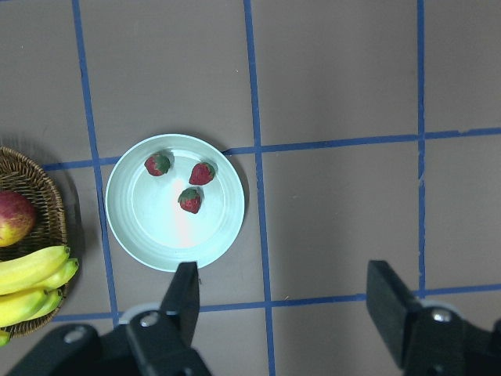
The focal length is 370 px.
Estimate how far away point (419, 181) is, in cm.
54.4
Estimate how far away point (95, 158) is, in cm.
54.0
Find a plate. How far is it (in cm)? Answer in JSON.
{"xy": [162, 235], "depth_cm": 54.8}
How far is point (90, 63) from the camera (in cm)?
52.1
